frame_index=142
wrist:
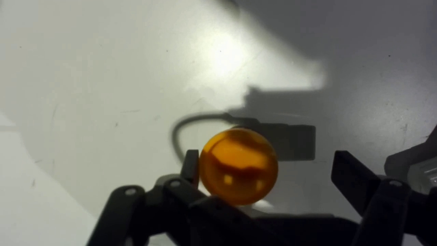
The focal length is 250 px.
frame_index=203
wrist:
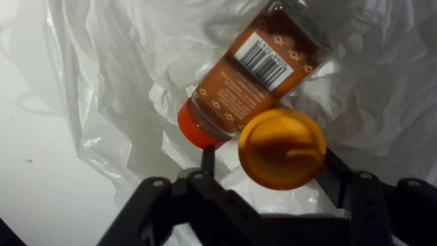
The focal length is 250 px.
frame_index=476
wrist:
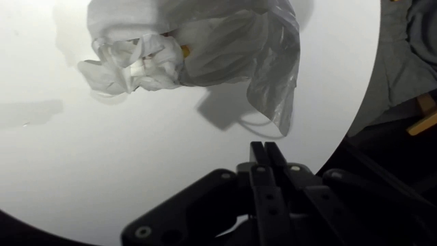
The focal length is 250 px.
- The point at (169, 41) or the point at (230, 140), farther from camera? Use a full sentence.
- When the point at (169, 41) and the point at (230, 140) are compared by camera distance, the farther is the point at (230, 140).
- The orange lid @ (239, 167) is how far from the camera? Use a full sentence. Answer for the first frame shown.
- The distance between the lens and the orange lid @ (239, 167) is 168 mm.
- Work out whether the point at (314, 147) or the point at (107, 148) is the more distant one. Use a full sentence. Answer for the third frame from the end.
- From the camera's viewpoint, the farther of the point at (314, 147) and the point at (107, 148) is the point at (107, 148).
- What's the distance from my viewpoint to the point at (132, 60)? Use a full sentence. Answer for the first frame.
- From where the picture was taken, the point at (132, 60) is about 214 mm away.
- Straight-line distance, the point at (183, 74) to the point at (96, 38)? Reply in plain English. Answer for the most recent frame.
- Straight-line distance, the point at (183, 74) to the point at (96, 38): 164 mm.
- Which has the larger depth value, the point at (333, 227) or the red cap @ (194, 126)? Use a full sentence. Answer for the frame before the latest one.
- Between the red cap @ (194, 126) and the point at (333, 227), the one that lies farther from the camera is the red cap @ (194, 126).
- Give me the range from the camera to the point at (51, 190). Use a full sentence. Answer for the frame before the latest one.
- The point at (51, 190) sits 352 mm from the camera.
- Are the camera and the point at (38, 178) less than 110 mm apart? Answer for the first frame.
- No
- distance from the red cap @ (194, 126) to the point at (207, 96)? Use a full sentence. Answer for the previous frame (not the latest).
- The estimated distance from the point at (207, 96) to the red cap @ (194, 126) is 21 mm.
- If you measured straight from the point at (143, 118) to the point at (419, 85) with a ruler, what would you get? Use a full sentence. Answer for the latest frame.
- The straight-line distance between the point at (143, 118) and the point at (419, 85) is 1251 mm.
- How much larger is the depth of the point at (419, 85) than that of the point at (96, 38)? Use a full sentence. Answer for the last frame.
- The offset in depth of the point at (419, 85) relative to the point at (96, 38) is 708 mm.
